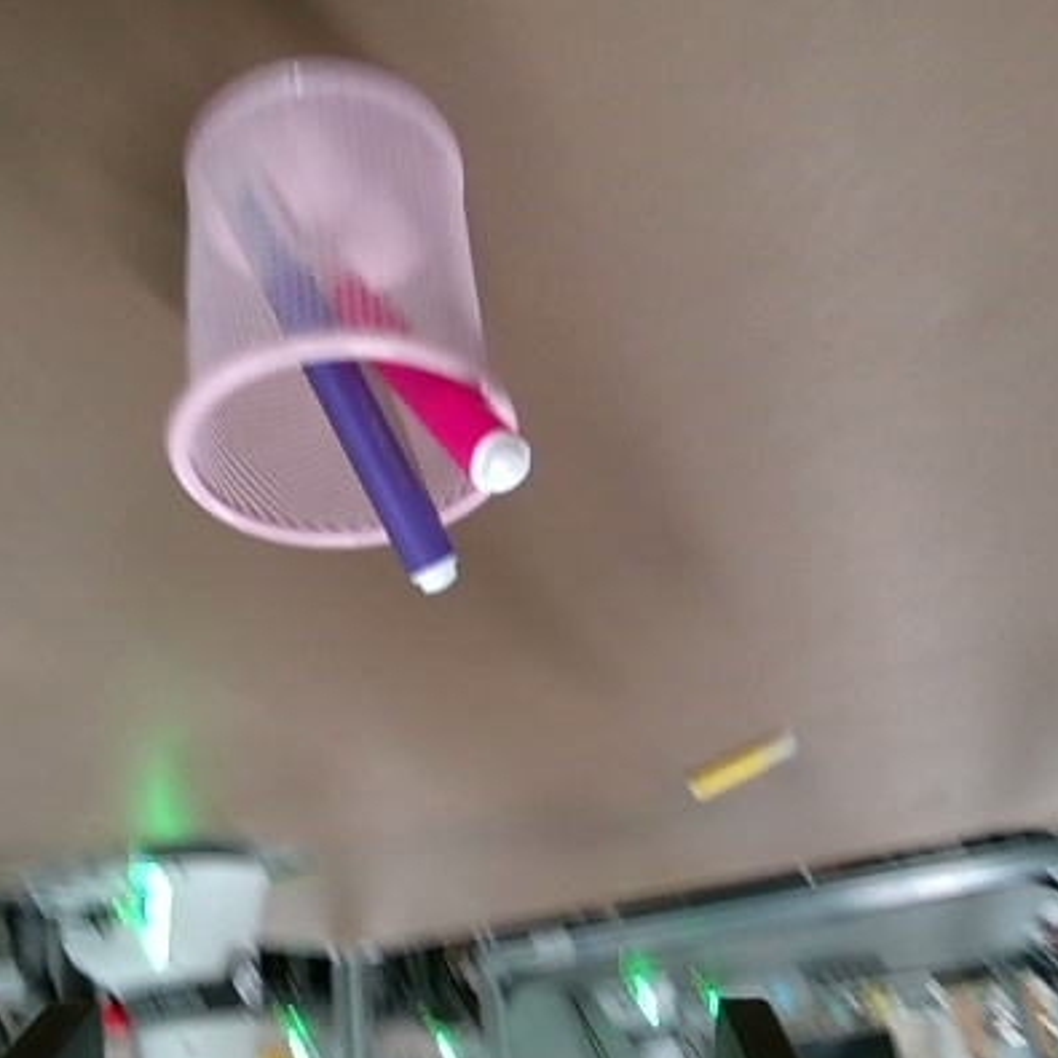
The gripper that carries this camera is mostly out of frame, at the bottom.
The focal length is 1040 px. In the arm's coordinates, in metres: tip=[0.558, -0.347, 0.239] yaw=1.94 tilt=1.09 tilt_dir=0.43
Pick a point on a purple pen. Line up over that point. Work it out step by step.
Purple pen: pixel (349, 416)
Spot straight below the gripper: (307, 3)
Error right in the image ≈ -0.002 m
Error up in the image ≈ -0.041 m
Image right, in the arm's axes = (cos(yaw), sin(yaw)) = (cos(1.94), sin(1.94)) = (-0.361, 0.933)
Image up, in the arm's axes = (-sin(yaw), cos(yaw)) = (-0.933, -0.361)
Move = error right × image right + error up × image up = -0.002 × (-0.361, 0.933) + (-0.041) × (-0.933, -0.361) = (0.039, 0.013) m
New position = tip + move = (0.558, -0.347) + (0.039, 0.013) = (0.597, -0.334) m
Length of the move = √(0.039² + 0.013²) = 0.041 m
Already lined up (within 0.02 m)? 0.041 ≥ 0.02, so no
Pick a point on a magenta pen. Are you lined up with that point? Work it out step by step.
Magenta pen: pixel (440, 416)
Spot straight below the gripper: (307, 3)
Error right in the image ≈ 0.020 m
Error up in the image ≈ -0.037 m
Image right, in the arm's axes = (cos(yaw), sin(yaw)) = (cos(1.94), sin(1.94)) = (-0.361, 0.933)
Image up, in the arm's axes = (-sin(yaw), cos(yaw)) = (-0.933, -0.361)
Move = error right × image right + error up × image up = 0.020 × (-0.361, 0.933) + (-0.037) × (-0.933, -0.361) = (0.027, 0.032) m
New position = tip + move = (0.558, -0.347) + (0.027, 0.032) = (0.585, -0.315) m
Length of the move = √(0.027² + 0.032²) = 0.042 m
Lined up (within 0.02 m)? 0.042 ≥ 0.02, so no
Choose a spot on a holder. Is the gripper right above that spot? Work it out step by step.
Holder: pixel (322, 328)
Spot straight below the gripper: (307, 3)
Error right in the image ≈ -0.004 m
Error up in the image ≈ -0.010 m
Image right, in the arm's axes = (cos(yaw), sin(yaw)) = (cos(1.94), sin(1.94)) = (-0.361, 0.933)
Image up, in the arm's axes = (-sin(yaw), cos(yaw)) = (-0.933, -0.361)
Move = error right × image right + error up × image up = -0.004 × (-0.361, 0.933) + (-0.010) × (-0.933, -0.361) = (0.011, 0.000) m
New position = tip + move = (0.558, -0.347) + (0.011, 0.000) = (0.569, -0.347) m
Length of the move = √(0.011² + 0.000²) = 0.011 m
Lined up (within 0.02 m)? 0.011 < 0.02, so yes
